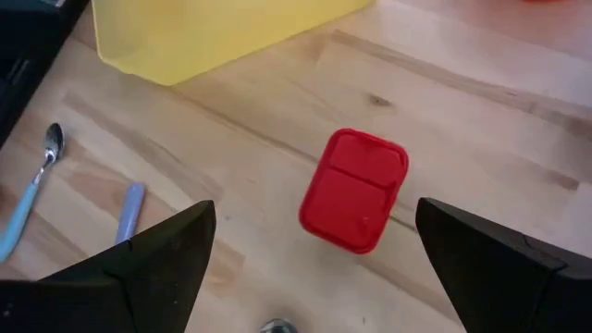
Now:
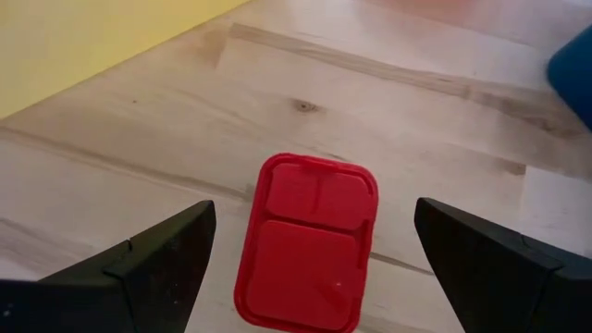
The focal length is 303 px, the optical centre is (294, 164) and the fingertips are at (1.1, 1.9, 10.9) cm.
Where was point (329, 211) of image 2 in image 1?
[370, 171]
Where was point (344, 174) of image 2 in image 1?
[386, 149]
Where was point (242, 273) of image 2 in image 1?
[307, 197]
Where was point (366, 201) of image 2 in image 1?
[398, 169]
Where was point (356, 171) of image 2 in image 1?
[396, 148]
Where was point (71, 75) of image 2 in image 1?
[218, 60]
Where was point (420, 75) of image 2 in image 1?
[489, 87]
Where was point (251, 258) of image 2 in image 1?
[314, 189]
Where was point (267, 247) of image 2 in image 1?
[325, 185]
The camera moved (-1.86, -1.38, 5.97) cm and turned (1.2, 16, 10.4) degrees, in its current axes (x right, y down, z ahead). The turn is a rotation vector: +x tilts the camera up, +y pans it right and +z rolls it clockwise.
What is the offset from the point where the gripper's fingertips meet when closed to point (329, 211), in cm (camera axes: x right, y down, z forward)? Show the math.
Match in image 1: (370, 171)
Lens distortion: small
With the camera's turn undone = (370, 171) rotated by (-1.2, -16, -10.4) degrees = (285, 171)
Parallax in x = 285 - 329 = -44 px
Pixels from centre = 285 - 294 = -9 px
Depth = (focal length · move right - pixels from centre · move ahead) / parallax = (303 · (-1.86) - (-9) · 5.97) / (-44) = (-563.58 - (-53.73)) / (-44) = -509.85 / (-44) = 11.6 cm
Right of the camera = (x - centre x) · depth / focal length = (329 - 294) · 11.6 / 303 = 1.3 cm
Down from the camera = (y - centre y) · depth / focal length = (211 - 164) · 11.6 / 303 = 1.8 cm
Offset = (right, down, depth) - fingertips = (1.3, 1.8, 11.6) - (1.1, 1.9, 10.9) = (0.2, -0.1, 0.7) cm
Would closing now pinch that exact spot? maybe
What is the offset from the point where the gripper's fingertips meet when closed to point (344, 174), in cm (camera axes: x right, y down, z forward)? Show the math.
Match in image 1: (386, 149)
Lens distortion: small
With the camera's turn undone = (386, 149) rotated by (-1.2, -16, -10.4) degrees = (296, 148)
Parallax in x = 296 - 344 = -48 px
Pixels from centre = 296 - 294 = 2 px
Depth = (focal length · move right - pixels from centre · move ahead) / parallax = (303 · (-1.86) - 2 · 5.97) / (-48) = (-563.58 - 11.94) / (-48) = -575.52 / (-48) = 12.0 cm
Right of the camera = (x - centre x) · depth / focal length = (344 - 294) · 12.0 / 303 = 2.0 cm
Down from the camera = (y - centre y) · depth / focal length = (174 - 164) · 12.0 / 303 = 0.4 cm
Offset = (right, down, depth) - fingertips = (2.0, 0.4, 12.0) - (1.1, 1.9, 10.9) = (0.9, -1.5, 1.1) cm
Would closing now pinch that exact spot? no
